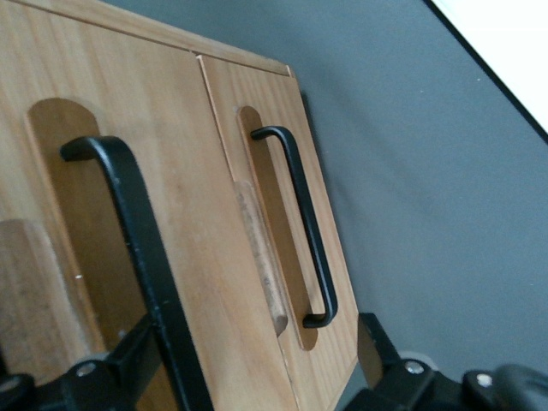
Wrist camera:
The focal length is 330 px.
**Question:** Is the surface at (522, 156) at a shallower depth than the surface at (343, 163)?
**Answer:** Yes.

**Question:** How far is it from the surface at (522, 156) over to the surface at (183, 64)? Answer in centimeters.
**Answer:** 29 cm.

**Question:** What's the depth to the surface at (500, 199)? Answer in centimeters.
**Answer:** 30 cm.

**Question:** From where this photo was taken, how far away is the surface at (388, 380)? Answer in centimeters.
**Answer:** 9 cm.

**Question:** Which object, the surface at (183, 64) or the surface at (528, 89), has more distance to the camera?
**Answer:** The surface at (528, 89).

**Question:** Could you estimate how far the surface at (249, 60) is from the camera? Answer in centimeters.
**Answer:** 29 cm.

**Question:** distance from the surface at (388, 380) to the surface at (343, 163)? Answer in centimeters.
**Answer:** 30 cm.

